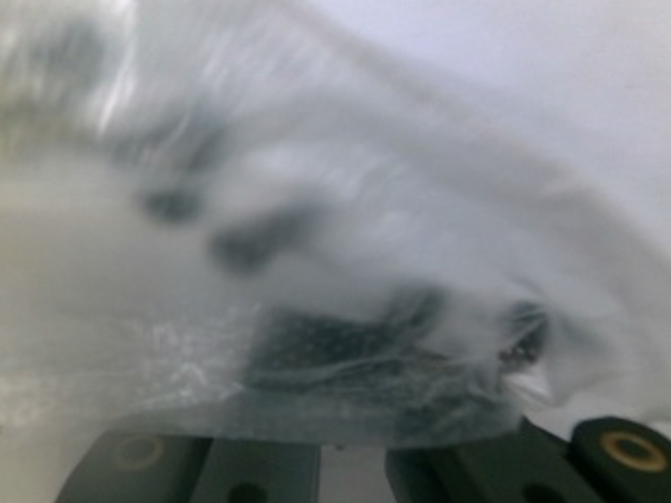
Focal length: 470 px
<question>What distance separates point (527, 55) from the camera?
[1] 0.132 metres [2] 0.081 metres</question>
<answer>[1] 0.132 metres</answer>
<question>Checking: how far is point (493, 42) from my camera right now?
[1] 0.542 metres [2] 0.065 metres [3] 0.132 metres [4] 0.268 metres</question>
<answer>[3] 0.132 metres</answer>
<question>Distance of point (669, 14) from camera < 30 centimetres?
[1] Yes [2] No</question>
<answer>[1] Yes</answer>
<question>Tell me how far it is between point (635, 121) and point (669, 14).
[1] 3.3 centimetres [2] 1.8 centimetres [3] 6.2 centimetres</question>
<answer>[1] 3.3 centimetres</answer>
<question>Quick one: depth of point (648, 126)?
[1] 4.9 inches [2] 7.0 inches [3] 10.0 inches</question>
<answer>[1] 4.9 inches</answer>
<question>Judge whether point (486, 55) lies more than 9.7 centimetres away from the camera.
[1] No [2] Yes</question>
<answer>[2] Yes</answer>
